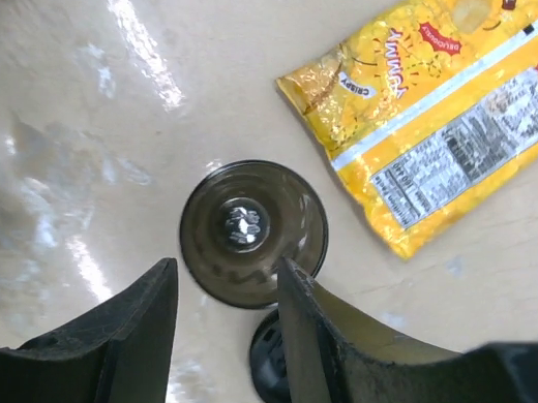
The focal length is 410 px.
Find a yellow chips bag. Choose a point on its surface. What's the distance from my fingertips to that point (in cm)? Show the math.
Where the fingertips would meet: pixel (226, 267), depth ≈ 14.9 cm
Yellow chips bag: pixel (440, 109), depth ≈ 30.9 cm
Ahead = object depth - fingertip depth = 30.9 - 14.9 = 16.0 cm
Right of the fingertips ≈ 16.2 cm
Down from the fingertips ≈ -10.2 cm
Straight-line distance = √(ahead² + right² + down²) = √(16.0² + 16.2² + (-10.2)²) = 24.9 cm
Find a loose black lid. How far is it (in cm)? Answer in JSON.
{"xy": [272, 362], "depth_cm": 32.0}
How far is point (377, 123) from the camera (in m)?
0.312
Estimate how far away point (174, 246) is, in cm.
33.2
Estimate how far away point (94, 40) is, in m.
0.321
